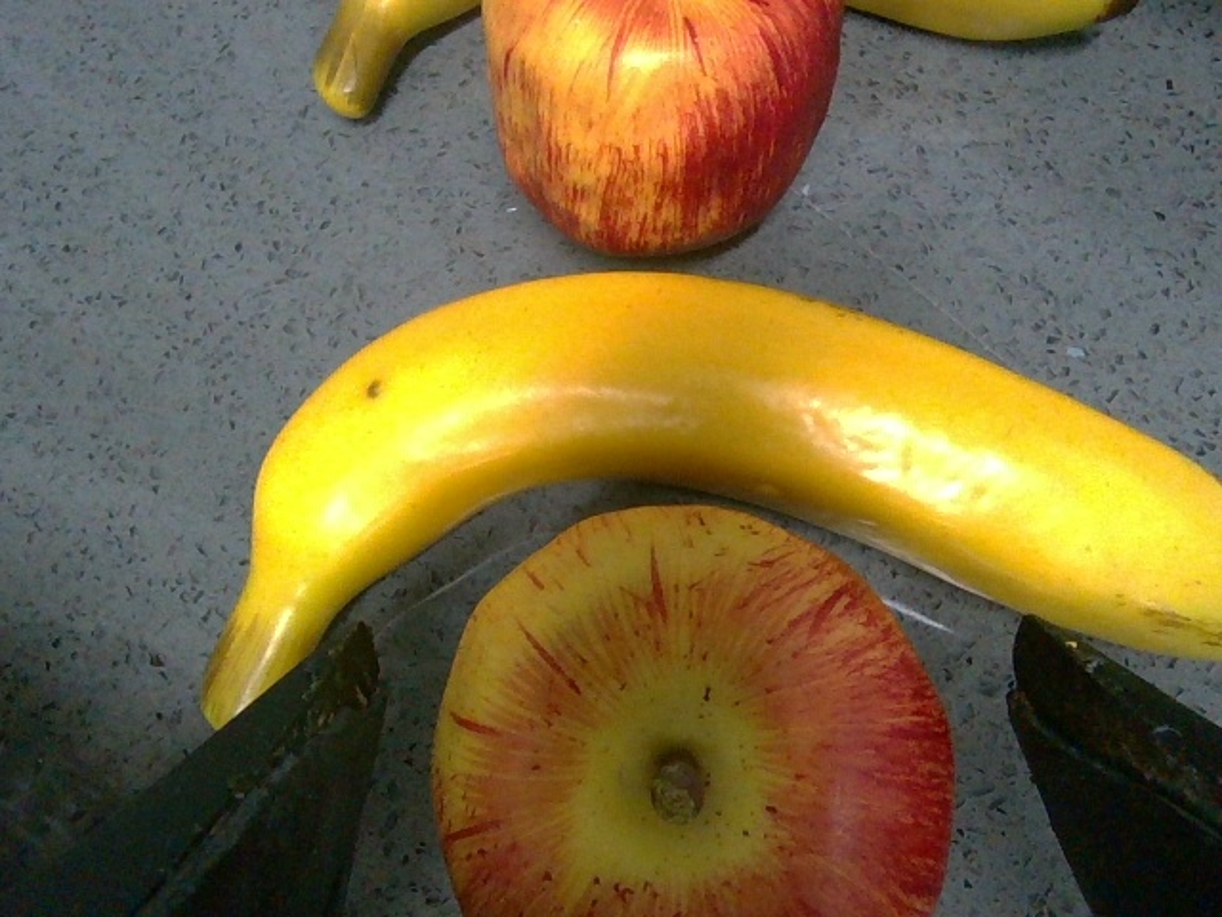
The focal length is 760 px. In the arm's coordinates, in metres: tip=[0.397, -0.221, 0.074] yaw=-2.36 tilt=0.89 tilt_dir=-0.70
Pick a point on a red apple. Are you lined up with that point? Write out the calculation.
Red apple: pixel (695, 736)
Where the gripper would land, going straight down: (676, 630)
Offset right in the picture ≈ 0.002 m
Offset up in the picture ≈ -0.013 m
Picture right, in the arm's axes = (cos(yaw), sin(yaw)) = (cos(-2.36), sin(-2.36)) = (-0.710, -0.704)
Picture up, in the arm's axes = (-sin(yaw), cos(yaw)) = (0.704, -0.710)
Move = offset right * picture right + offset up * picture up = 0.002 * (-0.710, -0.704) + (-0.013) * (0.704, -0.710) = (-0.011, 0.008) m
Target = tip + move = (0.397, -0.221) + (-0.011, 0.008) = (0.386, -0.213) m
Length of the move = sqrt((-0.011)^2 + 0.008^2) = 0.014 m
Lined up (within 0.02 m)? 0.014 < 0.02, so yes
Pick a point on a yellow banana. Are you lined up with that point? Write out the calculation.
Yellow banana: pixel (726, 411)
Where the gripper would land, going straight down: (676, 630)
Offset right in the picture ≈ 0.010 m
Offset up in the picture ≈ 0.040 m
Picture right, in the arm's axes = (cos(yaw), sin(yaw)) = (cos(-2.36), sin(-2.36)) = (-0.710, -0.704)
Picture up, in the arm's axes = (-sin(yaw), cos(yaw)) = (0.704, -0.710)
Move = offset right * picture right + offset up * picture up = 0.010 * (-0.710, -0.704) + 0.040 * (0.704, -0.710) = (0.021, -0.035) m
Target = tip + move = (0.397, -0.221) + (0.021, -0.035) = (0.418, -0.256) m
Length of the move = sqrt(0.021^2 + (-0.035)^2) = 0.041 m
Lined up (within 0.02 m)? 0.041 >= 0.02, so no
